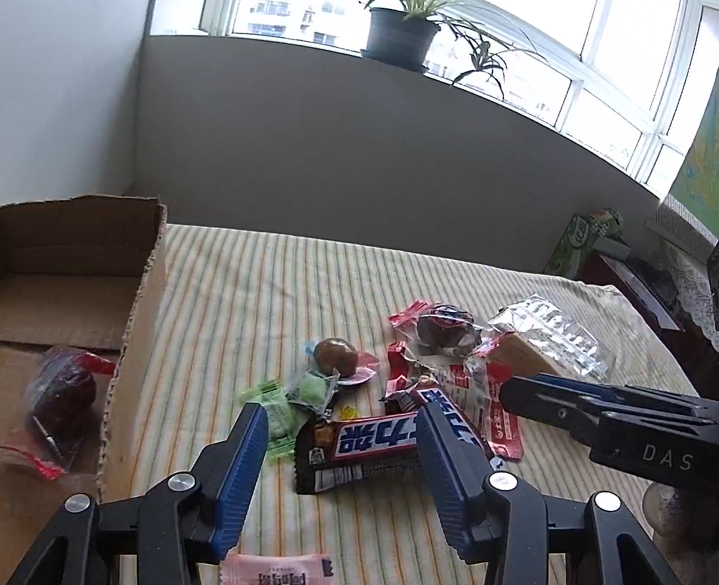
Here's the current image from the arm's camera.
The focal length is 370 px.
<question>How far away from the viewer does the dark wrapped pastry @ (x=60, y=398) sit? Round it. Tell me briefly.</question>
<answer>Close to 12 centimeters.</answer>
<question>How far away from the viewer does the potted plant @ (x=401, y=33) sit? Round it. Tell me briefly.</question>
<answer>Close to 58 centimeters.</answer>
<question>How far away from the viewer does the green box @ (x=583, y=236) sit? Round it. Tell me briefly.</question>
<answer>Close to 86 centimeters.</answer>
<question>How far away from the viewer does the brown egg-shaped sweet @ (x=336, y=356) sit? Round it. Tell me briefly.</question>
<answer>Close to 21 centimeters.</answer>
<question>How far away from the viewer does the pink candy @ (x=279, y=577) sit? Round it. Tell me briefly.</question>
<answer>Close to 11 centimeters.</answer>
